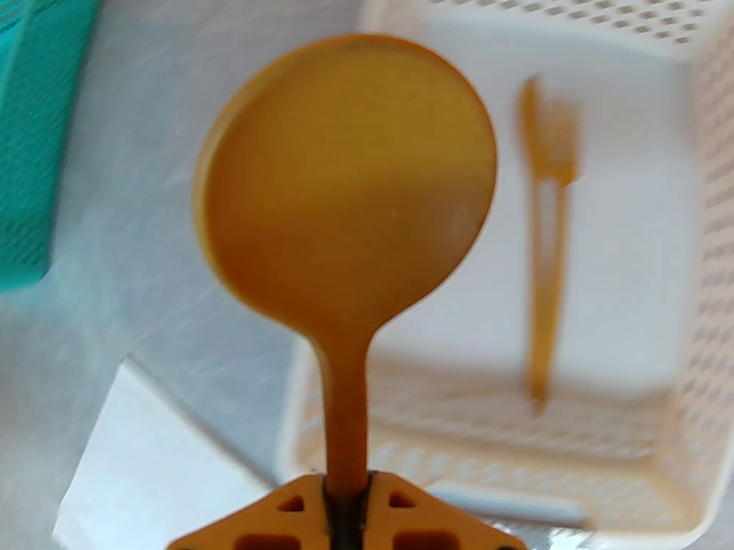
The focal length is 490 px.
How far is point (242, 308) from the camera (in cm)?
30.6
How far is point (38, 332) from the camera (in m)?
0.359
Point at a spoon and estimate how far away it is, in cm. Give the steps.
Position in the image: (344, 186)
Edge pixels: (194, 194), (423, 296)
Size in pixels = √((423 - 194)² + (296 - 194)²) = 251 px
Physical size ≈ 4.1 cm
Depth = focal length · physical size / size in pixels = 490 · 4.1 / 251 = 8.0 cm
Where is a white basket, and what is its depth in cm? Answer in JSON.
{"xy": [628, 457], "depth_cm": 22.3}
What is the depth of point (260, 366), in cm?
29.7
